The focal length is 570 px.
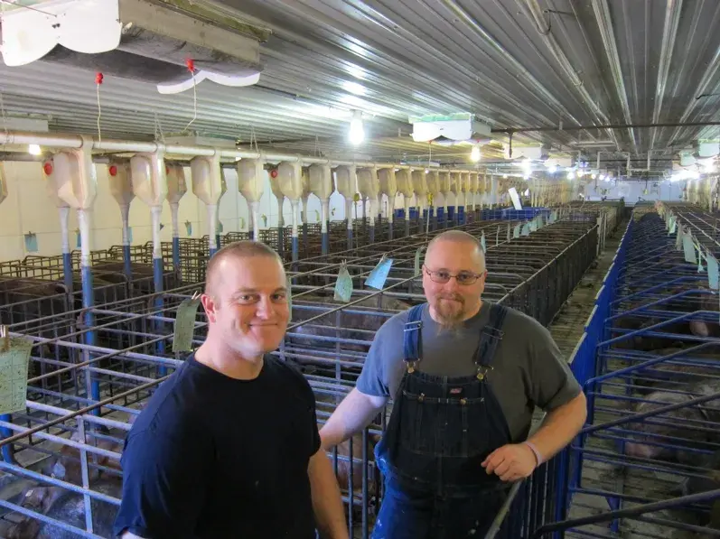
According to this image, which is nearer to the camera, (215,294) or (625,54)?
(215,294)

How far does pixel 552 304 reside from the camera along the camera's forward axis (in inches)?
407

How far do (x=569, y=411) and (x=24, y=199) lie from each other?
14.6 metres

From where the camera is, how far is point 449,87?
7.11m

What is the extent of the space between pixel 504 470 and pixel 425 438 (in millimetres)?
366

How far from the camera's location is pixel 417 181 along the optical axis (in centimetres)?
1789

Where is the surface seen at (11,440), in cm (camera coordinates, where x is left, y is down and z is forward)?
(165, 81, 268)

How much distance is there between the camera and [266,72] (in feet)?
19.7

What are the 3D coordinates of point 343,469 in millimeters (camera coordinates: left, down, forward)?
(141, 1737, 4941)

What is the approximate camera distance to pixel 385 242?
1260 centimetres

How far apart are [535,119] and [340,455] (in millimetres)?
8367

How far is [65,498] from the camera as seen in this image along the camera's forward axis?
4527mm

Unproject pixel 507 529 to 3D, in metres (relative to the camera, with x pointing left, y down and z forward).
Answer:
(-0.61, 1.08, 2.35)

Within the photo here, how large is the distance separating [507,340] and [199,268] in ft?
32.4

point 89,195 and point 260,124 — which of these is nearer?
point 89,195

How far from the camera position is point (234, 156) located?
9555 millimetres

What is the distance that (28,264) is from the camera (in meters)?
12.7

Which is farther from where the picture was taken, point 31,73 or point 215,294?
point 31,73

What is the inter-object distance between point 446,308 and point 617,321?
8.24 metres

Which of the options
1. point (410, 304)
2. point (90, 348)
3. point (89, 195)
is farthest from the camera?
point (410, 304)

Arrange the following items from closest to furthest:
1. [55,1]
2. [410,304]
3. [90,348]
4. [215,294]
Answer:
[215,294]
[55,1]
[90,348]
[410,304]

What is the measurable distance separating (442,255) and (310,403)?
91 cm

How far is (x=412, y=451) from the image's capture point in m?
2.49
